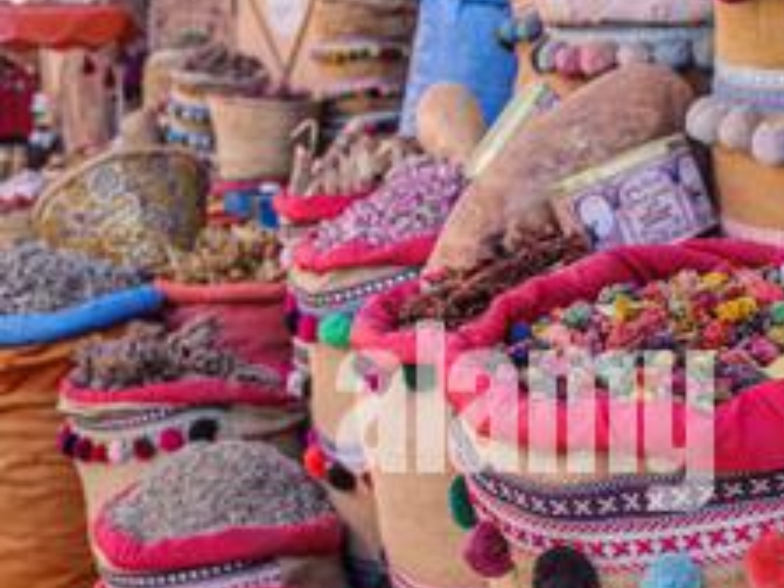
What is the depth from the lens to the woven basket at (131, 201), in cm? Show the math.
Edges: (31, 210), (206, 210)
True size across the line of sight ≈ 35.3 cm
Size in the image = 206 - 31 = 175 px
Focal length ≈ 1410 px
Distance = focal length * true size / size in the image = 1410 * 35.3 / 175 = 284.4 cm
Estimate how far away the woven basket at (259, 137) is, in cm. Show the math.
Edges: (208, 111), (311, 111)
True size across the line of sight ≈ 25.9 cm
Size in the image = 311 - 208 = 103 px
Distance = focal length * true size / size in the image = 1410 * 25.9 / 103 = 354.6 cm
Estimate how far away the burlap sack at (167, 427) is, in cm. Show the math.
Edges: (79, 475), (302, 402)
True size across the line of sight ≈ 34.8 cm
Size in the image = sqrt((302 - 79)^2 + (475 - 402)^2) = 235 px
Distance = focal length * true size / size in the image = 1410 * 34.8 / 235 = 208.8 cm
